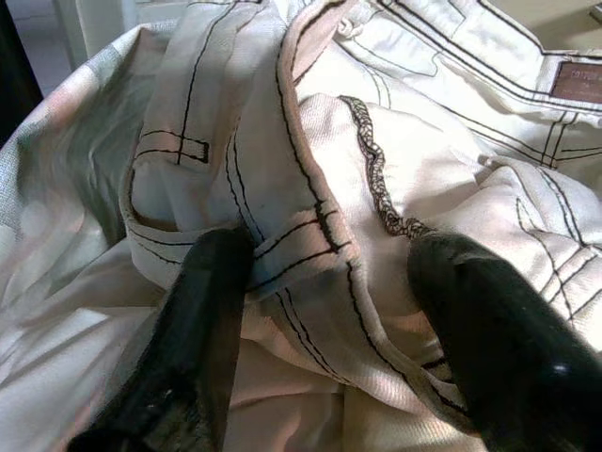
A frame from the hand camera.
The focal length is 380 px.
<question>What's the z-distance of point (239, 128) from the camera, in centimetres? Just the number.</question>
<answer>9.9</answer>
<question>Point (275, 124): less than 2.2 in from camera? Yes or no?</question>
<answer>No.</answer>
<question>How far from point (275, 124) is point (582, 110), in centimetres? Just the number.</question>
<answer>16.1</answer>
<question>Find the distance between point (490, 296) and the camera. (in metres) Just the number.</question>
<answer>0.068</answer>
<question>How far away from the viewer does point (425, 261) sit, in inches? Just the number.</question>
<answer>3.5</answer>
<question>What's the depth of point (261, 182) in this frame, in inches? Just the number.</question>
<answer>3.6</answer>
